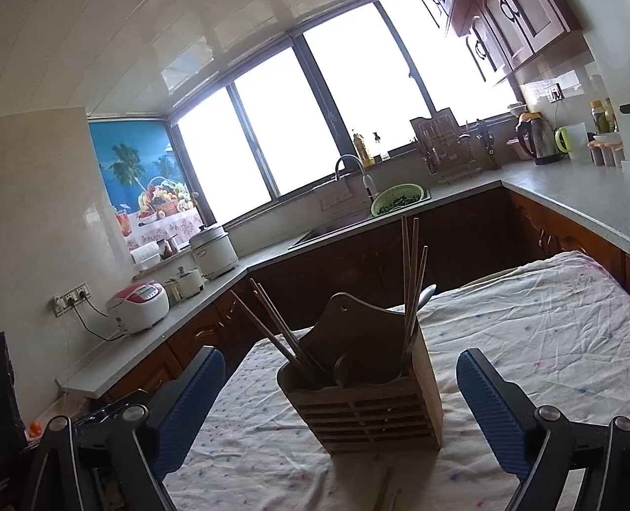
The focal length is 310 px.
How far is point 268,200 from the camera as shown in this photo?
7.917ft

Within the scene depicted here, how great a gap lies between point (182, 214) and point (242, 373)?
6.705 ft

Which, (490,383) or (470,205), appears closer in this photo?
(490,383)

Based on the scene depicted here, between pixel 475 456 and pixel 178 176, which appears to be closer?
pixel 475 456

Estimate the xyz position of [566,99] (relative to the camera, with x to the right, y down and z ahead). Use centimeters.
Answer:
(123.3, -80.5, 98.1)

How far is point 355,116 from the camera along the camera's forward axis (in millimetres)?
1996

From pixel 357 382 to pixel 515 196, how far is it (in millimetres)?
1124

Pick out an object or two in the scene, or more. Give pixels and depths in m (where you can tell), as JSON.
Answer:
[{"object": "slatted wooden utensil holder", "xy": [371, 399], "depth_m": 0.266}, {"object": "spoon", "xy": [426, 293]}]

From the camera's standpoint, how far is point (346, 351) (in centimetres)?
29.4

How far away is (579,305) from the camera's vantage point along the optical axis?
0.330m

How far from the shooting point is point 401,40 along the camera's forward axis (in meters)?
1.695

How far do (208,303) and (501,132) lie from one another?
188.2 centimetres

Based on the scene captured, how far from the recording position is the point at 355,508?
0.231m

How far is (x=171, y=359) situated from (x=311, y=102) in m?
1.908

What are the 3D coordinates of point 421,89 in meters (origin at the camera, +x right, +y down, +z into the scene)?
(0.703, -1.140, 1.774)

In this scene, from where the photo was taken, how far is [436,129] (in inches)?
61.11

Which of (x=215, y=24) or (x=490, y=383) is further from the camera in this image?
(x=215, y=24)

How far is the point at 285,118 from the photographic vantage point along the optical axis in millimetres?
2173
